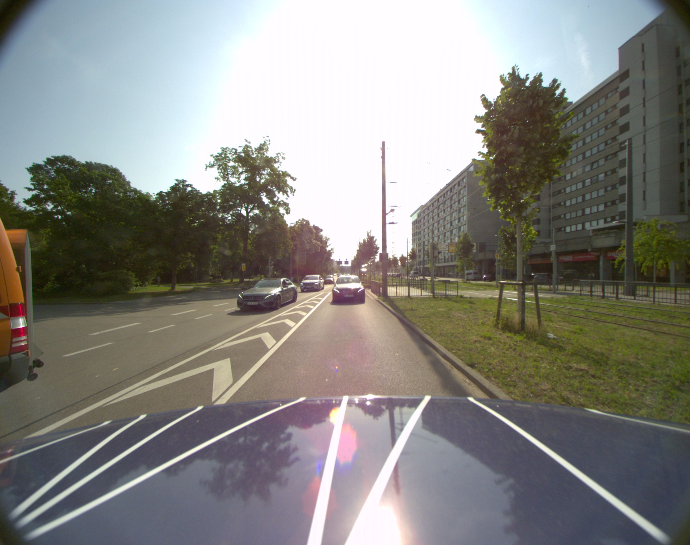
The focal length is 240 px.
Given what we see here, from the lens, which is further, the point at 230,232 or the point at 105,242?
the point at 230,232

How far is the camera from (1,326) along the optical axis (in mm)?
2714

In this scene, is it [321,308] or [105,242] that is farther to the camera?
[105,242]

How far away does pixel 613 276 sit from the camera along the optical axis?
37035 millimetres

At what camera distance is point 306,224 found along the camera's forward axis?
44.8 meters

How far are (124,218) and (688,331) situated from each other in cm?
3286

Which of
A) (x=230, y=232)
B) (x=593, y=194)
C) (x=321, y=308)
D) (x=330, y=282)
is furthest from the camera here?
(x=593, y=194)

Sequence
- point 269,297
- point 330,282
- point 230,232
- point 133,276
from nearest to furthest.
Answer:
point 269,297 → point 133,276 → point 230,232 → point 330,282

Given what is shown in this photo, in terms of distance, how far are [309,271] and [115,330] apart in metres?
48.2

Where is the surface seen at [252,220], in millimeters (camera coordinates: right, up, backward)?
(-13566, 7901, -34869)

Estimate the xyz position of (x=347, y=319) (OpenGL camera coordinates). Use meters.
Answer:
(0.06, -1.57, -8.60)

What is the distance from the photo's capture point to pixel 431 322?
24.0ft

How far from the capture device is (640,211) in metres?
36.4

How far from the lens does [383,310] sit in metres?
10.4

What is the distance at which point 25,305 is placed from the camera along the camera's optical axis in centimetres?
300

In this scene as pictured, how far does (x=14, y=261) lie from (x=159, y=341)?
166 inches

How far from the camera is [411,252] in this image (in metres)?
52.4

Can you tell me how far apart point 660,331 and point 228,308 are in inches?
638

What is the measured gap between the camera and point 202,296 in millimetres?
20419

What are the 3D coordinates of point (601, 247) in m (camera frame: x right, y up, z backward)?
(35.01, 3.76, -33.30)

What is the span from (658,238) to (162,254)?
48342mm

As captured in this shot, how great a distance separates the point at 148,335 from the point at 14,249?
17.0 ft
